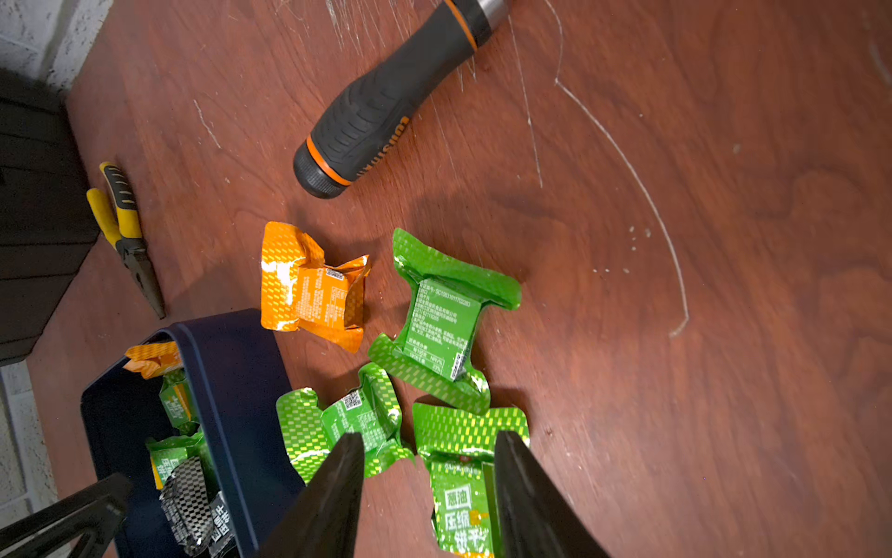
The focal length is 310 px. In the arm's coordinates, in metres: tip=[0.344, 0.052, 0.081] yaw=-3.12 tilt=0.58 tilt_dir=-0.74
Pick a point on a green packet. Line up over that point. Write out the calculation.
Green packet: at (459, 502)
Going straight down, the gripper lands at: (497, 372)
Gap right in the picture ≈ -0.013 m
Gap up in the picture ≈ -0.057 m
Picture right, in the arm's axes = (cos(yaw), sin(yaw)) = (cos(-3.12), sin(-3.12)) = (-1.000, -0.022)
Picture up, in the arm's axes = (-sin(yaw), cos(yaw)) = (0.022, -1.000)
Move = gap right × picture right + gap up × picture up = -0.013 × (-1.000, -0.022) + (-0.057) × (0.022, -1.000) = (0.012, 0.057) m
New position = tip + move = (0.344, 0.052) + (0.012, 0.057) = (0.356, 0.109) m
Distance to move = √(0.012² + 0.057²) = 0.058 m
Already lined up (within 0.02 m)? 0.058 ≥ 0.02, so no
